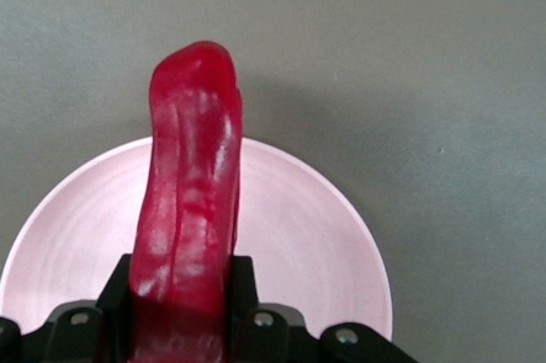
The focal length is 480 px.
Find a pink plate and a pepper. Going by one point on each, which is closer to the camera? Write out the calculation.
Pink plate: pixel (311, 245), depth ≈ 25.1 cm
Pepper: pixel (179, 272), depth ≈ 12.9 cm
Compare the depths: 12.9 < 25.1
Closer: pepper
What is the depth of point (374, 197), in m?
0.26
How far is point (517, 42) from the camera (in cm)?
25.7
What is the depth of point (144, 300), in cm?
13.2
